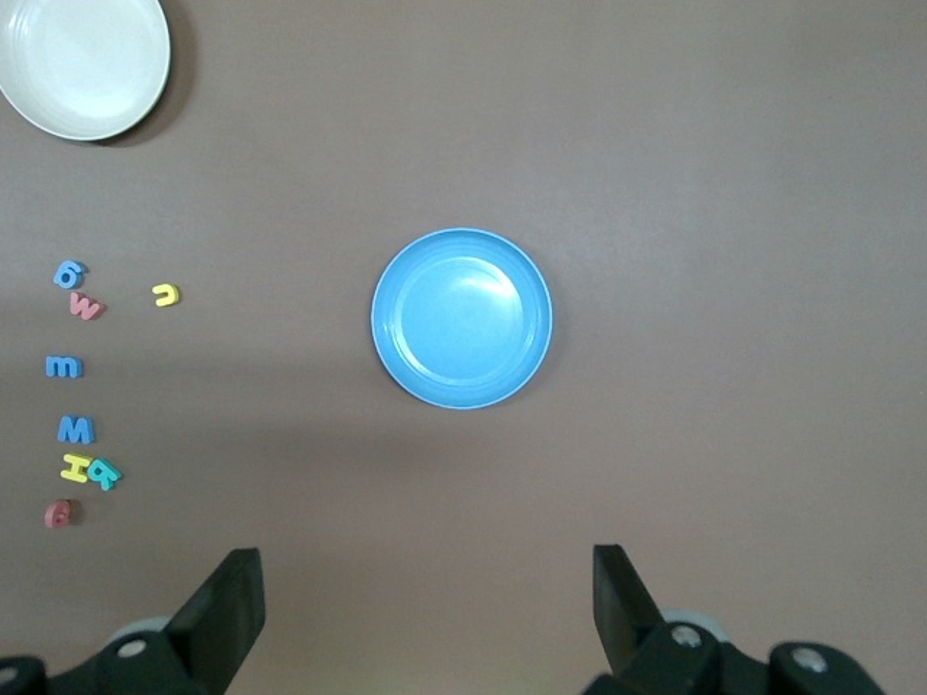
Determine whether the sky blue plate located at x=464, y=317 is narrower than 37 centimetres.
yep
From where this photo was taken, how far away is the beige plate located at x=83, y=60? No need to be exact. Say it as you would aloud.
sixty-two centimetres
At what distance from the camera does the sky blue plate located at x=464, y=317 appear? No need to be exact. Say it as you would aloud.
sixty-three centimetres
